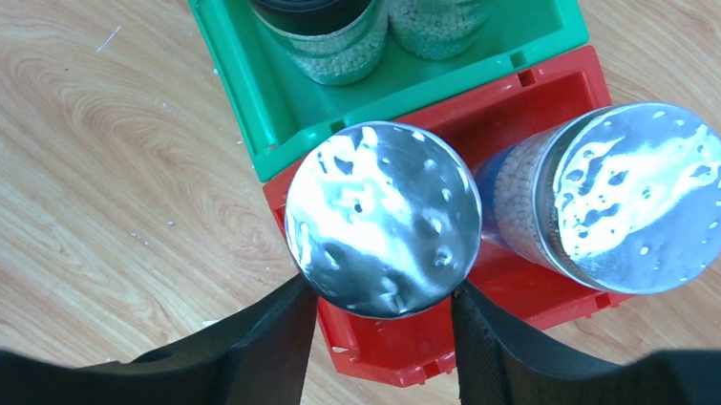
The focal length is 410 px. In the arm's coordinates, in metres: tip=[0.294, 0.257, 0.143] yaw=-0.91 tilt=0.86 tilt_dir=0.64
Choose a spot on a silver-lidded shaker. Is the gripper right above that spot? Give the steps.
Silver-lidded shaker: at (384, 205)
Spot straight below the gripper: (379, 280)
Offset right in the image ~ 0.002 m
Offset up in the image ~ 0.025 m
Image right, in the arm's axes = (cos(yaw), sin(yaw)) = (cos(-0.91), sin(-0.91)) = (0.614, -0.790)
Image up, in the arm's axes = (-sin(yaw), cos(yaw)) = (0.790, 0.614)
Move = offset right * image right + offset up * image up = 0.002 * (0.614, -0.790) + 0.025 * (0.790, 0.614) = (0.021, 0.014) m
Target = tip + move = (0.294, 0.257) + (0.021, 0.014) = (0.315, 0.271) m
Distance to move = sqrt(0.021**2 + 0.014**2) = 0.025 m
Lined up (within 0.02 m)? 0.025 >= 0.02, so no
